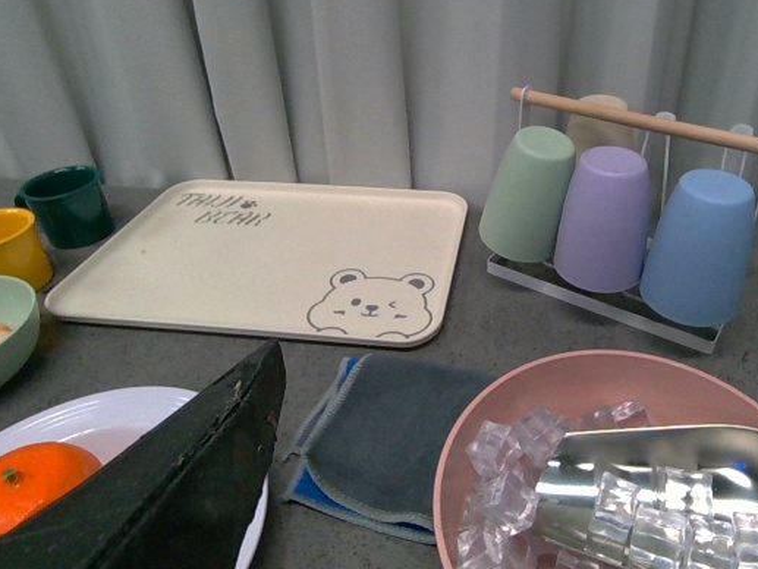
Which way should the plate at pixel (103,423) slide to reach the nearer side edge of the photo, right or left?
Left.
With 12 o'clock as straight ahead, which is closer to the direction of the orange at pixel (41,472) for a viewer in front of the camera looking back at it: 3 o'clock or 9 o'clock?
3 o'clock.
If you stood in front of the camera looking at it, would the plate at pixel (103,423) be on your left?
No.
